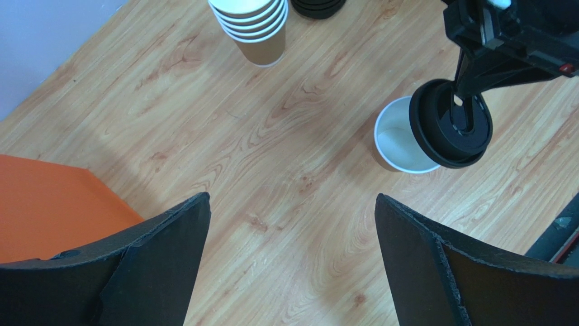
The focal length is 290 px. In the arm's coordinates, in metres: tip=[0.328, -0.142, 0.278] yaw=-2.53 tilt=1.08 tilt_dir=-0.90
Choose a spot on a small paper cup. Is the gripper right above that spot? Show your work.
Small paper cup: pixel (403, 154)
Where the gripper would land: (313, 217)
Gap right in the image: about 0.109 m
Gap up in the image: about 0.072 m
Image right, in the arm's axes = (cos(yaw), sin(yaw)) = (cos(-2.53), sin(-2.53)) = (-0.819, -0.574)
Image up, in the arm's axes = (-sin(yaw), cos(yaw)) = (0.574, -0.819)
Move = gap right * image right + gap up * image up = 0.109 * (-0.819, -0.574) + 0.072 * (0.574, -0.819) = (-0.048, -0.122) m
New position = tip + move = (0.328, -0.142) + (-0.048, -0.122) = (0.280, -0.264) m
Length of the move = sqrt((-0.048)^2 + (-0.122)^2) = 0.131 m
Lined up (within 0.02 m)? 0.131 >= 0.02, so no
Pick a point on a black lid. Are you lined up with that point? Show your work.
Black lid: pixel (451, 126)
Where the gripper would land: (313, 217)
Gap right in the image: about 0.130 m
Gap up in the image: about 0.077 m
Image right, in the arm's axes = (cos(yaw), sin(yaw)) = (cos(-2.53), sin(-2.53)) = (-0.819, -0.574)
Image up, in the arm's axes = (-sin(yaw), cos(yaw)) = (0.574, -0.819)
Move = gap right * image right + gap up * image up = 0.130 * (-0.819, -0.574) + 0.077 * (0.574, -0.819) = (-0.062, -0.138) m
New position = tip + move = (0.328, -0.142) + (-0.062, -0.138) = (0.266, -0.280) m
Length of the move = sqrt((-0.062)^2 + (-0.138)^2) = 0.151 m
Lined up (within 0.02 m)? 0.151 >= 0.02, so no
